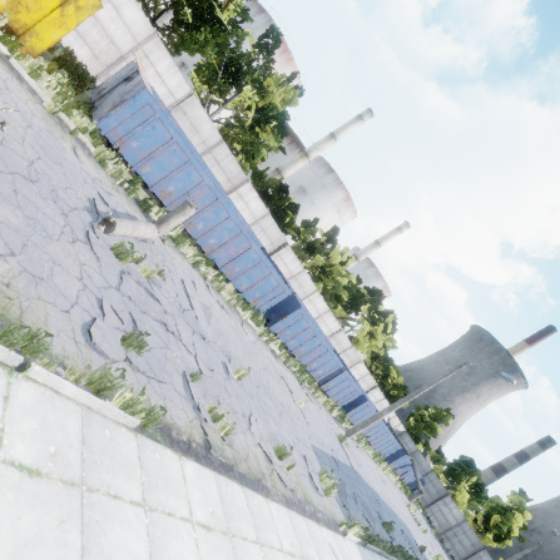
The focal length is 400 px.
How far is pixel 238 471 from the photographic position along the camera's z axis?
25.4 ft

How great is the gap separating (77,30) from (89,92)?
9.11ft

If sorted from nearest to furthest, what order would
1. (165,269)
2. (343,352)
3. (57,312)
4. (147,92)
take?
(57,312)
(165,269)
(147,92)
(343,352)

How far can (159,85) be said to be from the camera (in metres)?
18.9

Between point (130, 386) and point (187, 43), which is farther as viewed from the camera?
point (187, 43)

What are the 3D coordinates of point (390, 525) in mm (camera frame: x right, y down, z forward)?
(5060, 11411, 19129)

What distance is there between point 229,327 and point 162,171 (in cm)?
620

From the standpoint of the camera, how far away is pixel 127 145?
13.4 metres

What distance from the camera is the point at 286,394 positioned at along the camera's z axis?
1643 cm

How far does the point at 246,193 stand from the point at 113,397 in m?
20.0

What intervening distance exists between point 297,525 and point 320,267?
83.4 feet

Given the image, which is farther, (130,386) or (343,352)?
(343,352)

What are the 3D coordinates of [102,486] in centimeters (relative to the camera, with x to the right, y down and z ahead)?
(-194, 224, 426)

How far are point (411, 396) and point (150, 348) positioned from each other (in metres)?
22.7

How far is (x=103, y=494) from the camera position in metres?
4.21

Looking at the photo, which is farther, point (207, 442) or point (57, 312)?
point (207, 442)

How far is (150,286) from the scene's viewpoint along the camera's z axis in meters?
9.12

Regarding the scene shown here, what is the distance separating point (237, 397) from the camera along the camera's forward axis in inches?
407

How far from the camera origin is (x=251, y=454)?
29.2 ft

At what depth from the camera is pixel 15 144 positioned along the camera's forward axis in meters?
7.13

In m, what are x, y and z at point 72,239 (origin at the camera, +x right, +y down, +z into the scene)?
(-3.76, -0.72, 6.99)

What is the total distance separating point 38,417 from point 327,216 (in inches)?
2522

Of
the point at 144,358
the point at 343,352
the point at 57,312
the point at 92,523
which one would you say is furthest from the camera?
the point at 343,352
